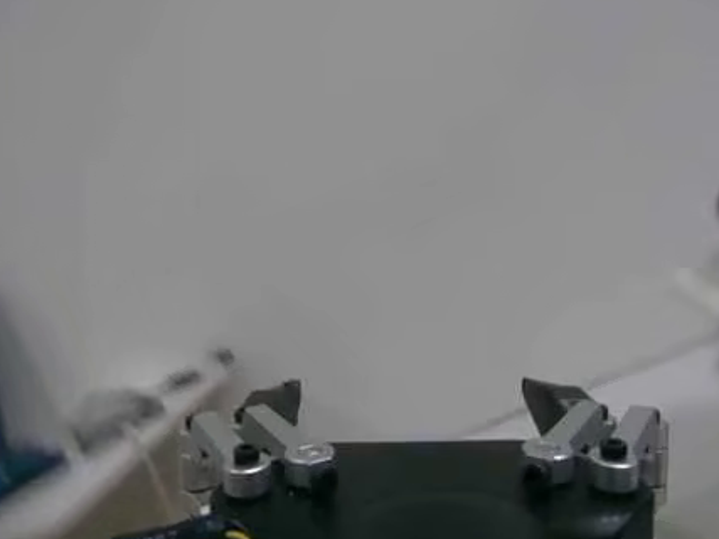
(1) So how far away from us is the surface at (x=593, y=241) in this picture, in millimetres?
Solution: The surface at (x=593, y=241) sits about 626 millimetres away.
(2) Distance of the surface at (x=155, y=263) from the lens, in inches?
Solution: The surface at (x=155, y=263) sits about 28.6 inches away.
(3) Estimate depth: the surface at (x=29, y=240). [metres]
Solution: 0.750 metres or so.
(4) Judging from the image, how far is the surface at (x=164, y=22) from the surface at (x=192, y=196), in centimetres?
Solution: Estimated: 20.7 centimetres.
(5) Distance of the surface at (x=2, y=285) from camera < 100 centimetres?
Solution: Yes.
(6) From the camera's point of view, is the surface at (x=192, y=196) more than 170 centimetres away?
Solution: No.
